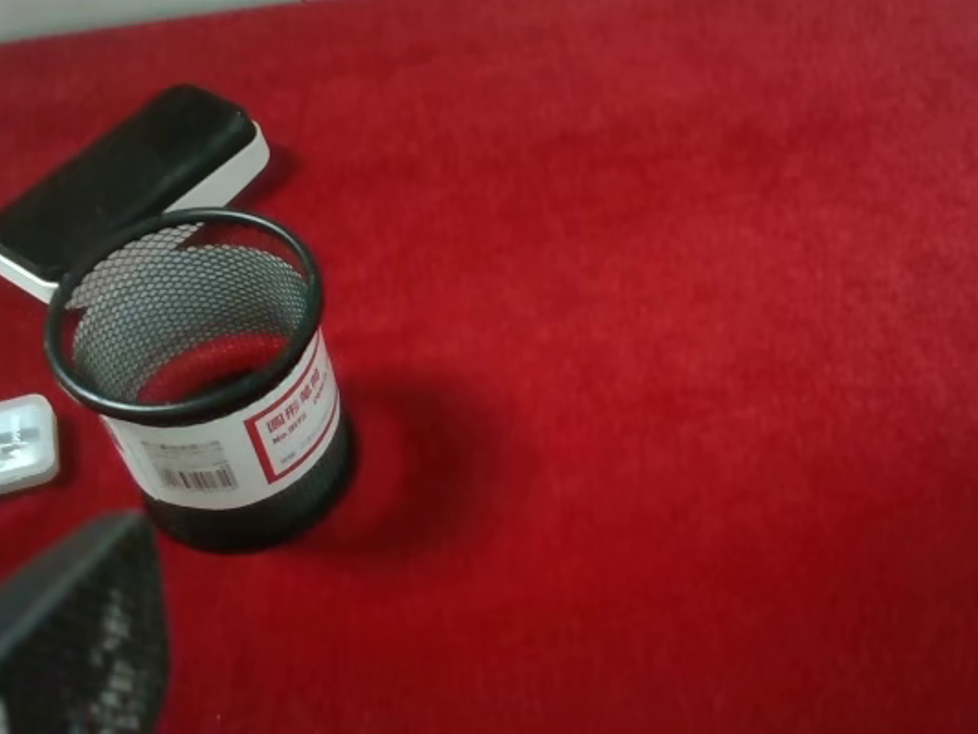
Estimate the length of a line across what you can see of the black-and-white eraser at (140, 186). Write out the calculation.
Real span ≈ 12.9 cm
Endpoints: (9, 282), (245, 111)
Span in the image = √((245 − 9)² + (282 − 111)²) = 291 px
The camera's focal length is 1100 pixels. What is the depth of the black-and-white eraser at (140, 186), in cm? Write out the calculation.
Depth = focal length × real span / span in the image = 1100 × 12.9 / 291 = 48.8 cm
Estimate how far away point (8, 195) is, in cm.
54.2
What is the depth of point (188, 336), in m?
0.427
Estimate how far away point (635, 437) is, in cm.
43.5
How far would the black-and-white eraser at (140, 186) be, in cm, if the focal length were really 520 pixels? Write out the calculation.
Depth = focal length × real span / span in the image = 520 × 12.9 / 291 = 23.1 cm
